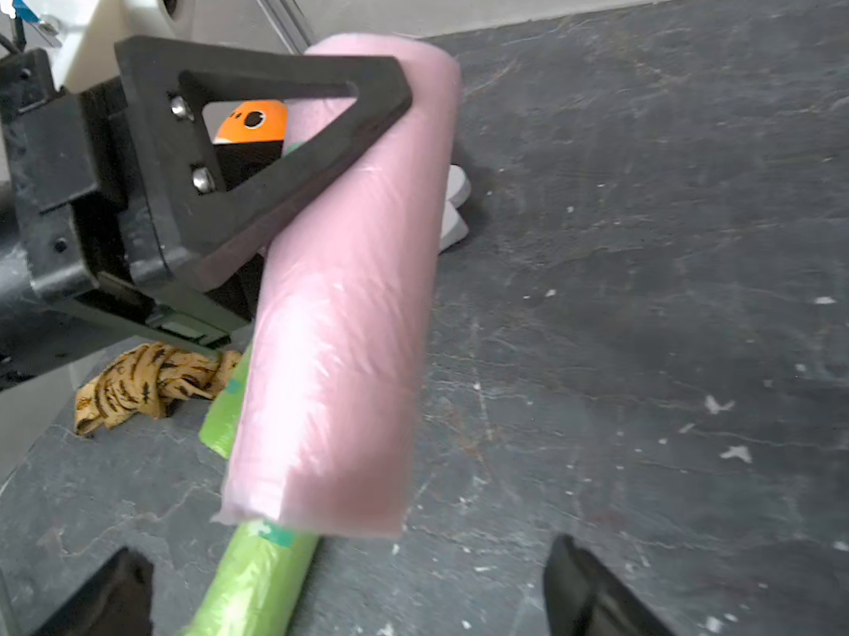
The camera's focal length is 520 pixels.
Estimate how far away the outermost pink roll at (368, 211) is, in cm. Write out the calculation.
Real span: about 12.7 cm
Opposite edges: (308, 531), (401, 38)
Apparent span = sqrt((401 - 308)^2 + (531 - 38)^2) = 502 px
Depth = focal length * real span / apparent span = 520 * 12.7 / 502 = 13.2 cm
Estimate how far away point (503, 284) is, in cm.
37.6
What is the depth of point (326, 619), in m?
0.309
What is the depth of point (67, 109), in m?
0.122
